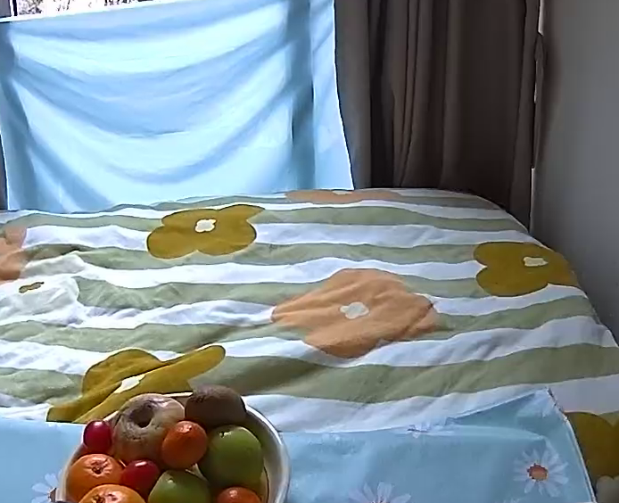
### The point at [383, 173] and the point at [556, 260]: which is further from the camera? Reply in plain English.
The more distant is the point at [383, 173].

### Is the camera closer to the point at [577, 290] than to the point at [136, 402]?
No

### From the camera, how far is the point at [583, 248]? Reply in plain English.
Depth: 4.1 feet.

